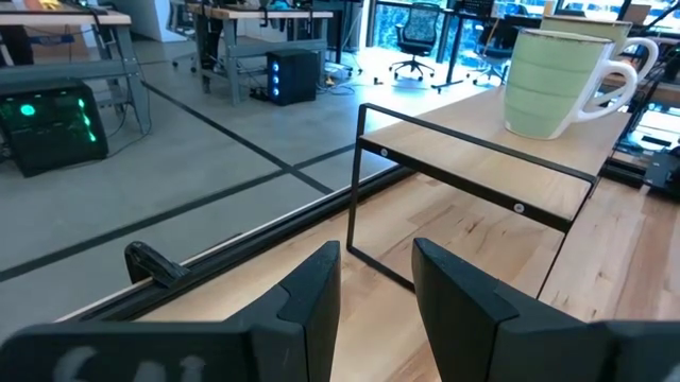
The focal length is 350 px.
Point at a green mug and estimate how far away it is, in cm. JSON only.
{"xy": [560, 67], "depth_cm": 33.1}
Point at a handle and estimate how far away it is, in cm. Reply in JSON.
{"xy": [643, 41], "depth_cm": 40.0}
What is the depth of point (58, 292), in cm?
140.3
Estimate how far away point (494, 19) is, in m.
3.810
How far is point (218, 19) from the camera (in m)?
3.398
